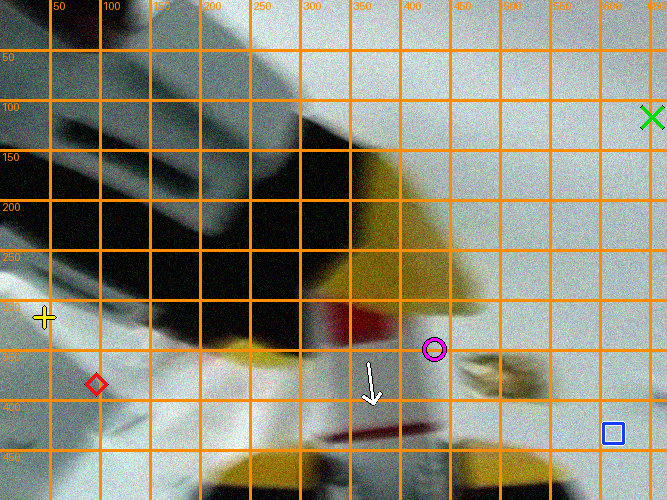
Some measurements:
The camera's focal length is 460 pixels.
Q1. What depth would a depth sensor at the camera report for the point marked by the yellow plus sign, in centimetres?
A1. 109.0 cm.

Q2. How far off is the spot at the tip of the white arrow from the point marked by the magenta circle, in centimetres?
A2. 25.1 cm.

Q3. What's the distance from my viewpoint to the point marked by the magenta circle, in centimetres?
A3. 34.5 cm.

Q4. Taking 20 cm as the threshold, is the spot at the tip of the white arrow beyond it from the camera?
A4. No.

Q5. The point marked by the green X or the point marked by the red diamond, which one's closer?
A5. The point marked by the green X.

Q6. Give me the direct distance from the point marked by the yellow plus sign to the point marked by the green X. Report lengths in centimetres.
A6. 135.2 cm.

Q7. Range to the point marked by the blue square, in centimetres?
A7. 31.0 cm.

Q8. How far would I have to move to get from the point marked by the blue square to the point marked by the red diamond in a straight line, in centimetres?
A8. 329.5 cm.

